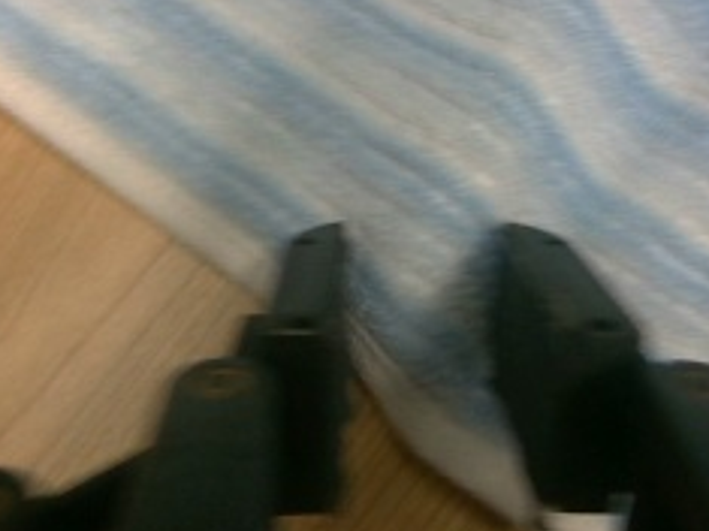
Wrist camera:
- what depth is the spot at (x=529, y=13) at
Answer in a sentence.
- Looking through the camera, the spot at (x=529, y=13) is about 117 millimeters away.
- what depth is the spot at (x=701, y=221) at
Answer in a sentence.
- Looking through the camera, the spot at (x=701, y=221) is about 110 millimeters away.
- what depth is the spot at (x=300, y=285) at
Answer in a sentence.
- Looking through the camera, the spot at (x=300, y=285) is about 84 millimeters away.
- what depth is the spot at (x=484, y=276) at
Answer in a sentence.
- Looking through the camera, the spot at (x=484, y=276) is about 104 millimeters away.
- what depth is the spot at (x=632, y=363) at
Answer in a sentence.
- Looking through the camera, the spot at (x=632, y=363) is about 73 millimeters away.
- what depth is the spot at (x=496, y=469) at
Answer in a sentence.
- Looking through the camera, the spot at (x=496, y=469) is about 111 millimeters away.
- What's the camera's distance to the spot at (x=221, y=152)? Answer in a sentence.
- From where the picture was taken, the spot at (x=221, y=152) is about 119 millimeters away.
